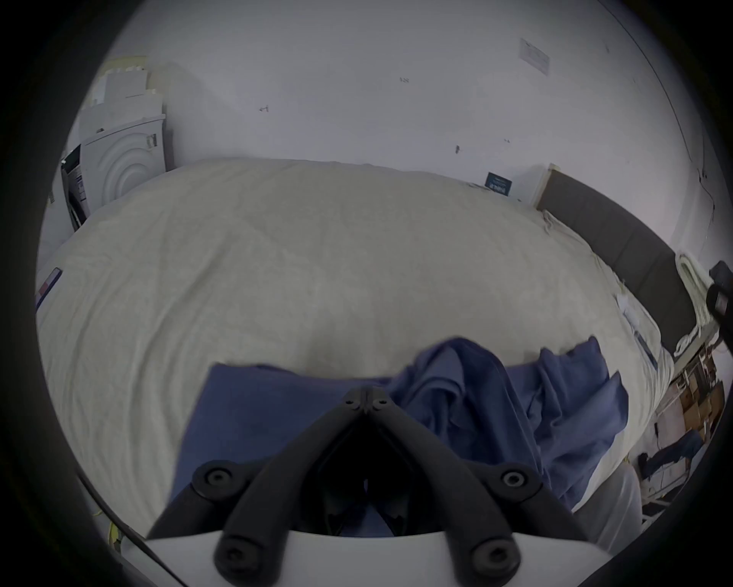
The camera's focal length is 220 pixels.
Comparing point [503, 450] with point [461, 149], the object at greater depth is point [461, 149].
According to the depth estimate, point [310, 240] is 11 inches from the camera.
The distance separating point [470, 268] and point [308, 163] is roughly 30 inches.
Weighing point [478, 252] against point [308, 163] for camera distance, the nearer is point [478, 252].
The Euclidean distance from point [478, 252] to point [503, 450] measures 13 inches.
